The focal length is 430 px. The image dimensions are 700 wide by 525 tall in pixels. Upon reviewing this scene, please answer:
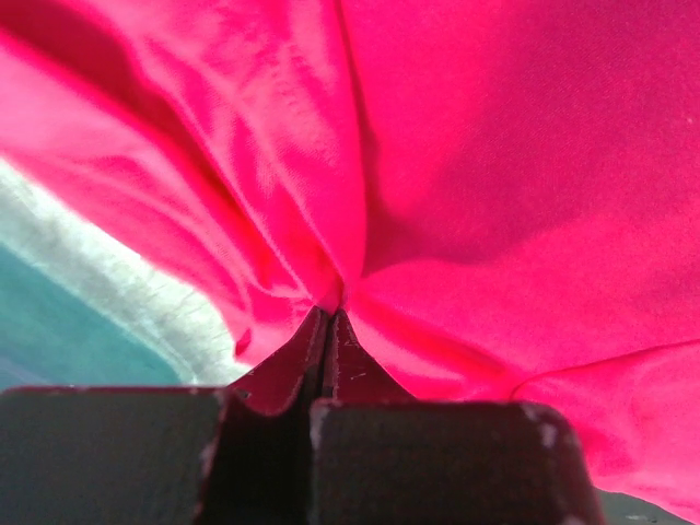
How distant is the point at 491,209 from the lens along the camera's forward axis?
0.124 meters

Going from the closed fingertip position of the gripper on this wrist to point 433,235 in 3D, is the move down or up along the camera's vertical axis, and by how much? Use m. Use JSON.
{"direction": "up", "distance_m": 0.027}

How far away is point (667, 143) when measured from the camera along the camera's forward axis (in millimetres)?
99

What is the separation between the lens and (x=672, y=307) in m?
0.132

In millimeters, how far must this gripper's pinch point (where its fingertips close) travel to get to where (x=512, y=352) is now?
74

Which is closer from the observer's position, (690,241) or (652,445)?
(690,241)

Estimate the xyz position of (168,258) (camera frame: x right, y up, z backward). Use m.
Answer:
(-0.067, 0.002, -0.159)

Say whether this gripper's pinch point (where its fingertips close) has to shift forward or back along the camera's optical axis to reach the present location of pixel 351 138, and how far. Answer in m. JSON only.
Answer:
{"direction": "back", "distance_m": 0.034}

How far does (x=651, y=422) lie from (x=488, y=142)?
146 millimetres

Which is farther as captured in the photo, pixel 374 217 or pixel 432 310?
pixel 432 310

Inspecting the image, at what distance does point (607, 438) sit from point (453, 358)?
75mm

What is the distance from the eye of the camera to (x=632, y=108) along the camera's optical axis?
95 millimetres

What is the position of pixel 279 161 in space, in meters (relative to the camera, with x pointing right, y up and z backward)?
(-0.020, 0.029, -0.121)

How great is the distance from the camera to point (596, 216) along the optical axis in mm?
116

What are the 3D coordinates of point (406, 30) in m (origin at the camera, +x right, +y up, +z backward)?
(0.013, 0.053, -0.097)

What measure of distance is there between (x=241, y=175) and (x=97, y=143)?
3.9cm

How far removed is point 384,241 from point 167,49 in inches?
3.25

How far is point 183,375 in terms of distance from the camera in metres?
0.283

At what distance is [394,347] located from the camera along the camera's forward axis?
17.3cm

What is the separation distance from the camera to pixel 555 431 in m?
0.032

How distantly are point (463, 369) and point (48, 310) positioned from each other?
24.9 centimetres

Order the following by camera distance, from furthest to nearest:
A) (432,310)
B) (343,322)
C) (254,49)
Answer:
(432,310) > (343,322) > (254,49)

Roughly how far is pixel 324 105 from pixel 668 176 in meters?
0.087

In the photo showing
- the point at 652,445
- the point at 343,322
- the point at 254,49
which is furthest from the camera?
the point at 652,445

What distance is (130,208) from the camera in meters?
0.147

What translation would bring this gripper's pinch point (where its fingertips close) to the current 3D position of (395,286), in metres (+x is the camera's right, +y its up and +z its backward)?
(0.023, 0.010, -0.008)
